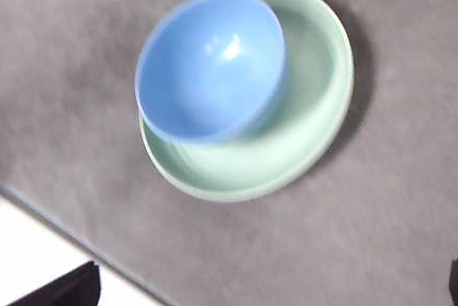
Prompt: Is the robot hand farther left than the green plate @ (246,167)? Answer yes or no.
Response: no

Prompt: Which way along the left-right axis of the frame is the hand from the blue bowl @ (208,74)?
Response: right

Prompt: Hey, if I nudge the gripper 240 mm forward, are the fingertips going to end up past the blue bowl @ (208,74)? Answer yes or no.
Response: no

